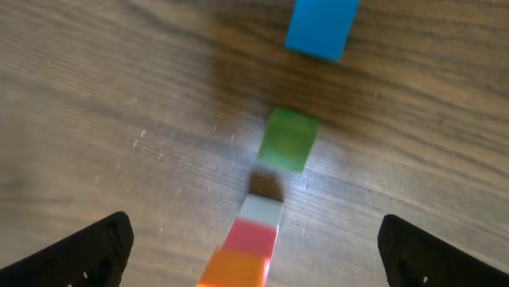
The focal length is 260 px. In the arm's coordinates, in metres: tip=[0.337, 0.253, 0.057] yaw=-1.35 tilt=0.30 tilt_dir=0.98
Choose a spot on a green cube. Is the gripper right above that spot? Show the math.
Green cube: pixel (288, 139)
Spot straight below the gripper: (278, 164)
Gap right in the picture ≈ 0.007 m
Gap up in the picture ≈ 0.023 m
Picture right, in the arm's axes = (cos(yaw), sin(yaw)) = (cos(-1.35), sin(-1.35)) = (0.219, -0.976)
Picture up, in the arm's axes = (-sin(yaw), cos(yaw)) = (0.976, 0.219)
Move = gap right * picture right + gap up * picture up = 0.007 * (0.219, -0.976) + 0.023 * (0.976, 0.219) = (0.024, -0.002) m
New position = tip + move = (0.337, 0.253) + (0.024, -0.002) = (0.361, 0.251) m
Distance to move = sqrt(0.024^2 + (-0.002)^2) = 0.024 m
Lined up (within 0.02 m)? 0.024 >= 0.02, so no
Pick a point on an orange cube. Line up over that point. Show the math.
Orange cube: pixel (237, 270)
Spot straight below the gripper: (278, 164)
Gap right in the picture ≈ -0.010 m
Gap up in the picture ≈ -0.032 m
Picture right, in the arm's axes = (cos(yaw), sin(yaw)) = (cos(-1.35), sin(-1.35)) = (0.219, -0.976)
Picture up, in the arm's axes = (-sin(yaw), cos(yaw)) = (0.976, 0.219)
Move = gap right * picture right + gap up * picture up = -0.010 * (0.219, -0.976) + (-0.032) * (0.976, 0.219) = (-0.033, 0.003) m
New position = tip + move = (0.337, 0.253) + (-0.033, 0.003) = (0.304, 0.256) m
Distance to move = sqrt((-0.033)^2 + 0.003^2) = 0.033 m
Lined up before the move (within 0.02 m)? 0.033 >= 0.02, so no
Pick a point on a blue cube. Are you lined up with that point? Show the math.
Blue cube: pixel (323, 29)
Spot straight below the gripper: (278, 164)
Gap right in the picture ≈ 0.020 m
Gap up in the picture ≈ 0.075 m
Picture right, in the arm's axes = (cos(yaw), sin(yaw)) = (cos(-1.35), sin(-1.35)) = (0.219, -0.976)
Picture up, in the arm's axes = (-sin(yaw), cos(yaw)) = (0.976, 0.219)
Move = gap right * picture right + gap up * picture up = 0.020 * (0.219, -0.976) + 0.075 * (0.976, 0.219) = (0.078, -0.003) m
New position = tip + move = (0.337, 0.253) + (0.078, -0.003) = (0.415, 0.250) m
Distance to move = sqrt(0.078^2 + (-0.003)^2) = 0.078 m
Lined up (within 0.02 m)? 0.078 >= 0.02, so no
